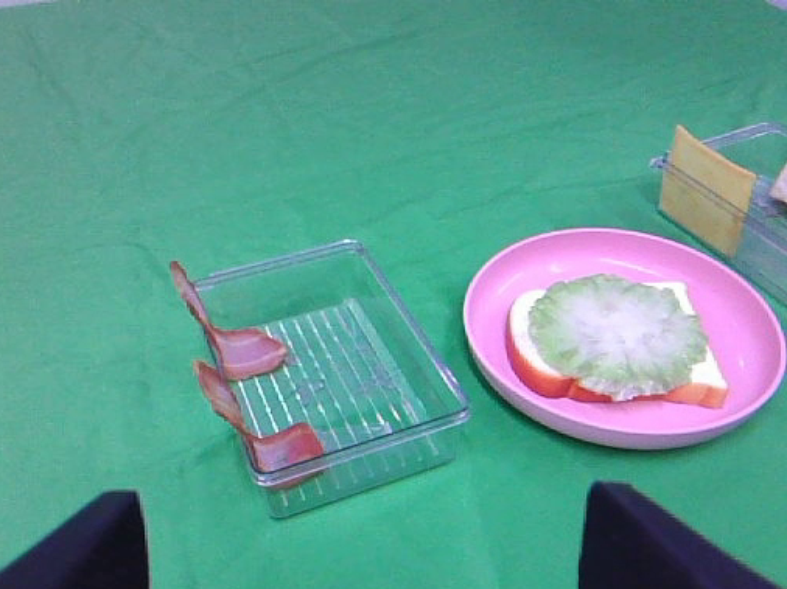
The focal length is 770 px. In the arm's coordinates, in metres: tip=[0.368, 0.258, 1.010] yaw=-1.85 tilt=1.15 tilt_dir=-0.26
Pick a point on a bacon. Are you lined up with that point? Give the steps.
Bacon: at (248, 353)
Where the gripper would land, going straight down: below the picture
Error right in the picture ≈ -0.083 m
Error up in the picture ≈ 0.318 m
Picture right, in the arm's axes = (cos(yaw), sin(yaw)) = (cos(-1.85), sin(-1.85)) = (-0.276, -0.961)
Picture up, in the arm's axes = (-sin(yaw), cos(yaw)) = (0.961, -0.276)
Move = error right * picture right + error up * picture up = -0.083 * (-0.276, -0.961) + 0.318 * (0.961, -0.276) = (0.329, -0.008) m
Goal = tip + move = (0.368, 0.258) + (0.329, -0.008) = (0.697, 0.250) m
Length of the move = sqrt(0.329^2 + (-0.008)^2) = 0.329 m
Lined up (within 0.02 m)? 0.329 >= 0.02, so no
